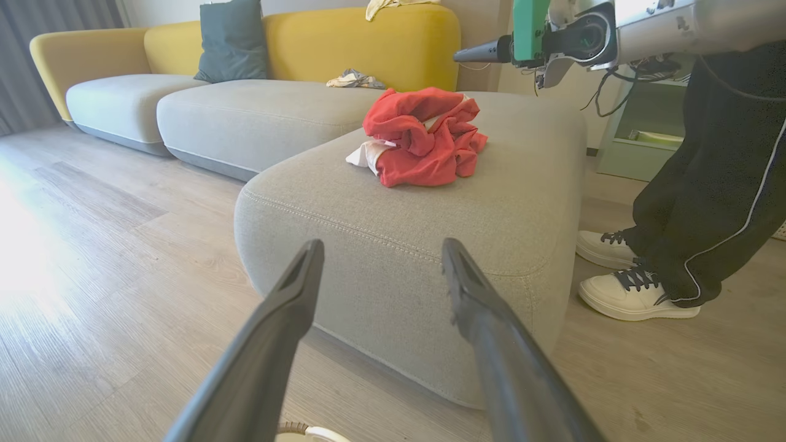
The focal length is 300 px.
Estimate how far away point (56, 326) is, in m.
0.67
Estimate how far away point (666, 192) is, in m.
0.65
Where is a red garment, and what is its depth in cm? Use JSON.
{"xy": [432, 155], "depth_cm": 43.8}
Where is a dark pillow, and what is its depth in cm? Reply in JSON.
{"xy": [233, 60], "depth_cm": 152.5}
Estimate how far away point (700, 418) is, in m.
0.50
